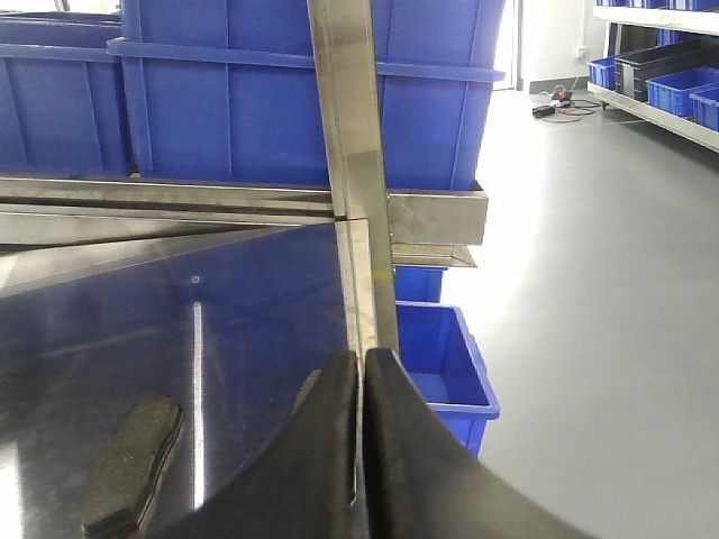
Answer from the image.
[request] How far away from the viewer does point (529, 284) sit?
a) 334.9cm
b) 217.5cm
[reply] b) 217.5cm
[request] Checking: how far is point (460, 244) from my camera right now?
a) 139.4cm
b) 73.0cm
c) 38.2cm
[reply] b) 73.0cm
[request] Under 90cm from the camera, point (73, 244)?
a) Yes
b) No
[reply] a) Yes
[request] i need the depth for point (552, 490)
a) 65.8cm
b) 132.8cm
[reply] b) 132.8cm
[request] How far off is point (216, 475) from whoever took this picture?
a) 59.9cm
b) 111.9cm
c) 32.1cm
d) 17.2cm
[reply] c) 32.1cm
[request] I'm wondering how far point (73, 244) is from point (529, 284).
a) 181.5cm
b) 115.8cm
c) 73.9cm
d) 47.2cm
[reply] a) 181.5cm
